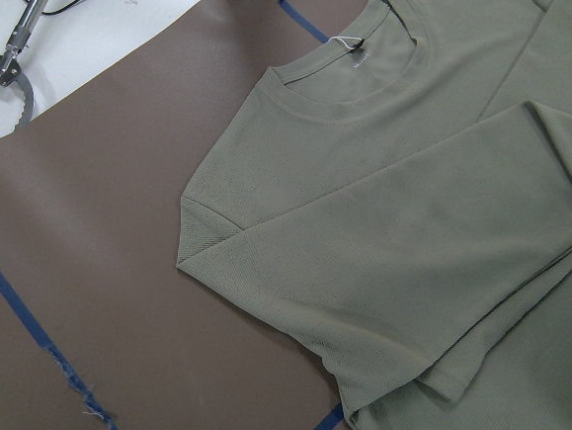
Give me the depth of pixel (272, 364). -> 37.2 centimetres
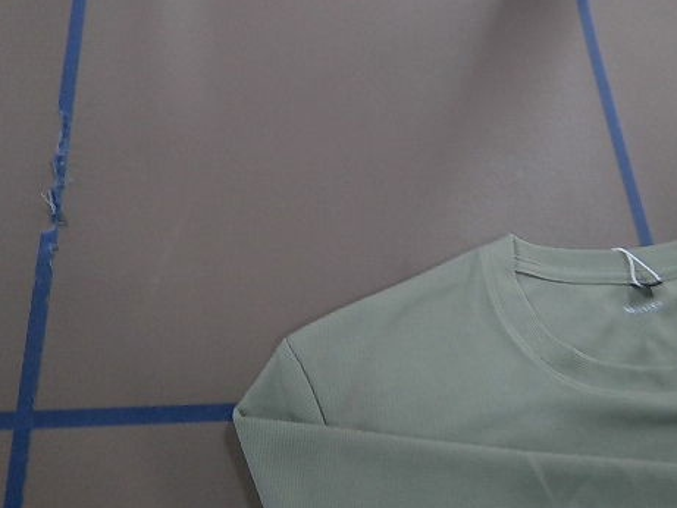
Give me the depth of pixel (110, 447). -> 38.5 centimetres
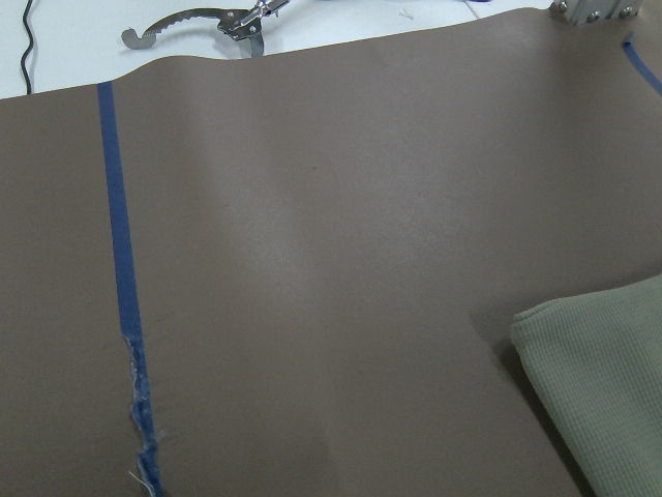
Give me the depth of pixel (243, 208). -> 28.9 centimetres
